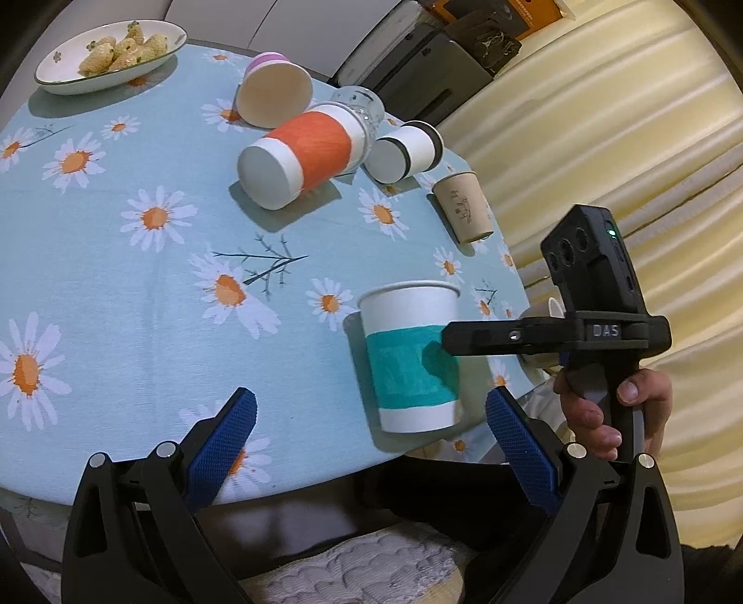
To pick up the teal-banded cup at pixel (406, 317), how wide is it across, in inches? 2.0
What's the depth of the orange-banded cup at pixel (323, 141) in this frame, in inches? 7.1
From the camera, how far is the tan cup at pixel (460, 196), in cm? 34.1
